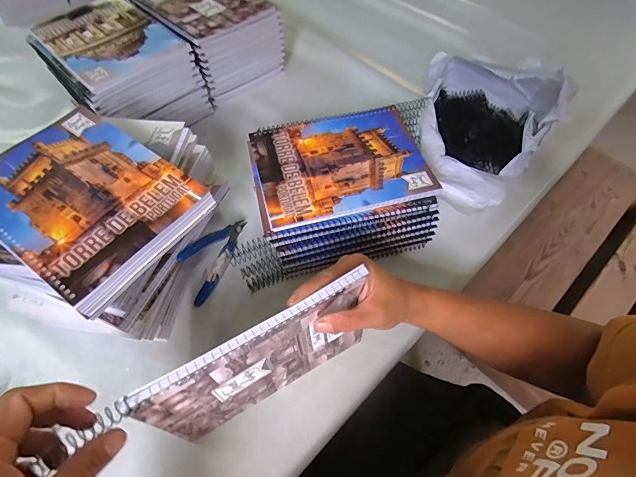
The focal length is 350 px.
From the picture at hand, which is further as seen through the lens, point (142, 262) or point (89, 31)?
point (89, 31)

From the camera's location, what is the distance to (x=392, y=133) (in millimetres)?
440

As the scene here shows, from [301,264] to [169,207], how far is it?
159 millimetres

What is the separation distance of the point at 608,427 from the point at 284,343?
0.230 meters

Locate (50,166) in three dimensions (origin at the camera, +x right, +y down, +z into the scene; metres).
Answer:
(-0.261, -0.070, 0.343)

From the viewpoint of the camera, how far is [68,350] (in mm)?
392

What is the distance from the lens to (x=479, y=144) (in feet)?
1.661

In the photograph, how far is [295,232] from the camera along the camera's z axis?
37.5cm

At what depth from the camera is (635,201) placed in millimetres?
1295

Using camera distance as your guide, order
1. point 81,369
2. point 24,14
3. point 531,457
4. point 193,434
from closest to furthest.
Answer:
point 531,457
point 193,434
point 81,369
point 24,14

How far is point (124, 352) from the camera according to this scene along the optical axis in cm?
39.1

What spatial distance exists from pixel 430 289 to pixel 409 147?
0.182m

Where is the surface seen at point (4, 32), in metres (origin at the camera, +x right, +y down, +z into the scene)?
(-0.637, -0.417, 0.714)

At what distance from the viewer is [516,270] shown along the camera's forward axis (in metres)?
1.149

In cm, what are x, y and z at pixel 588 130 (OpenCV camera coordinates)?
(44.1, -17.6, 57.3)

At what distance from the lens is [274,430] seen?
35.0cm

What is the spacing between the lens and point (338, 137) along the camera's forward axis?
0.438 metres

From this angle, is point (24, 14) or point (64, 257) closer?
point (64, 257)

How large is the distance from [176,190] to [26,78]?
0.501 meters

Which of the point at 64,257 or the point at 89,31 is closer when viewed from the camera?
the point at 64,257

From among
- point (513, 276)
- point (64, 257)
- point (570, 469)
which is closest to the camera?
point (570, 469)

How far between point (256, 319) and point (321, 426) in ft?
0.449

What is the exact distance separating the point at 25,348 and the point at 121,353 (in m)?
0.106
